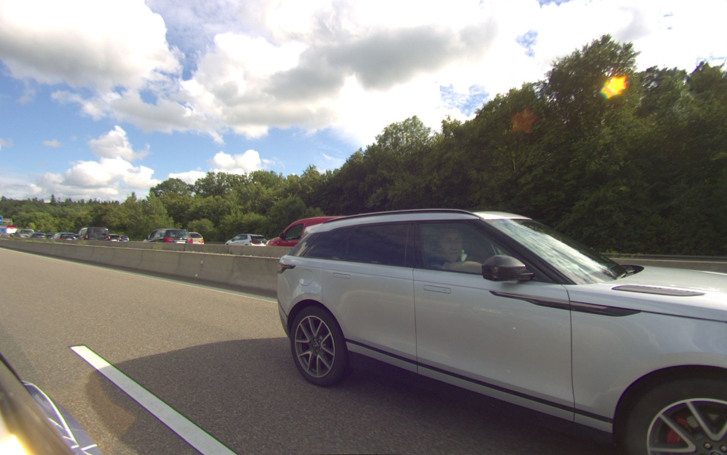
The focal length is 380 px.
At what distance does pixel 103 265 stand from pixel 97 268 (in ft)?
4.74

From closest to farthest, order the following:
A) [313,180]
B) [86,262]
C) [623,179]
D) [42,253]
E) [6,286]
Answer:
[6,286] → [86,262] → [42,253] → [623,179] → [313,180]

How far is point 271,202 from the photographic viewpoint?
6809 cm

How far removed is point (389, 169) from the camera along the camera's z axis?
5553cm

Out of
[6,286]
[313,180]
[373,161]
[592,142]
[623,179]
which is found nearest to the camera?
[6,286]

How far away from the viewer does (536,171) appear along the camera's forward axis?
122ft

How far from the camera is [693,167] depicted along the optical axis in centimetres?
3335

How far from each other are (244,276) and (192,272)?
2853 millimetres

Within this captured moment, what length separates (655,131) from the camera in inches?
1323

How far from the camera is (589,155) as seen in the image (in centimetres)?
3388

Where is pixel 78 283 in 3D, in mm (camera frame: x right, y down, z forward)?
(-8468, 1702, 11467)

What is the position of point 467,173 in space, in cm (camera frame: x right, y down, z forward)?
(1228, -574, 4241)

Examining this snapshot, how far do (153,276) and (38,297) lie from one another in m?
4.27

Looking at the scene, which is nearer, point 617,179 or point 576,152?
point 617,179

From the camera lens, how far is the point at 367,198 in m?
59.9

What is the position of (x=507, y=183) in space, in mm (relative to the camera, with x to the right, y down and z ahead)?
(16745, -4620, 42400)

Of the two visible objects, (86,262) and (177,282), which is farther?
(86,262)

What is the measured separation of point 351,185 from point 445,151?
18106 millimetres

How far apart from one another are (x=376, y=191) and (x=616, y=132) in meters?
30.4

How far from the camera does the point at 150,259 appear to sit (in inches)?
578

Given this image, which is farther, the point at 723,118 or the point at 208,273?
the point at 723,118

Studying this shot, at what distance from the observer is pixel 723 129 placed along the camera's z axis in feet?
114

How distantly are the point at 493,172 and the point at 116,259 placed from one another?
37078mm
